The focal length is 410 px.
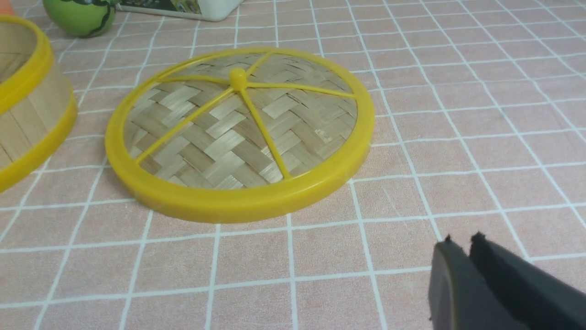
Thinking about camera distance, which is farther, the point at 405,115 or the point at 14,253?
the point at 405,115

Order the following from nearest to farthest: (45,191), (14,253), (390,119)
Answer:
1. (14,253)
2. (45,191)
3. (390,119)

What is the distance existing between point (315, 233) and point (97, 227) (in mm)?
150

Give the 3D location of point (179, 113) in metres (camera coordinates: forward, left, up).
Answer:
(0.331, 0.098, 0.047)

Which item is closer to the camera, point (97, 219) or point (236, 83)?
point (97, 219)

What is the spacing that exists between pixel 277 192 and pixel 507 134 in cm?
20.0

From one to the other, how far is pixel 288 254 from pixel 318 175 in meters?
0.06

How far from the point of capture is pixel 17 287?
25.5 centimetres

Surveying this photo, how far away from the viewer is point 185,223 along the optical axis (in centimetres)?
28.6

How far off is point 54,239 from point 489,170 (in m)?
0.31

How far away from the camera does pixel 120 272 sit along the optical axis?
0.26 meters

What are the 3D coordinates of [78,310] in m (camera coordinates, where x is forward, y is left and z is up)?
(0.242, 0.129, -0.080)

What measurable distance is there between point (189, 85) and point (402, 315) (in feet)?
0.83

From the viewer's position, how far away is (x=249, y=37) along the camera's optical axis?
49.1 centimetres

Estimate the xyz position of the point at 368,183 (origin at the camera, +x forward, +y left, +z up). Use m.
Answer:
(0.307, -0.049, -0.008)

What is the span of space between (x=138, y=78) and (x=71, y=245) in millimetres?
213

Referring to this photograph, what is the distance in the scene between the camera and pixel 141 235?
280 mm

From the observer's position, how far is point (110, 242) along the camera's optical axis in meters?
0.28

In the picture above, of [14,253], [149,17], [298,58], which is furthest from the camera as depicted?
[149,17]

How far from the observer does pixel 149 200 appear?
0.951 ft

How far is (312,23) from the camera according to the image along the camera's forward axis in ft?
1.68

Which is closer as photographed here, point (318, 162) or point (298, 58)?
point (318, 162)

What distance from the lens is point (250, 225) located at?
0.927ft
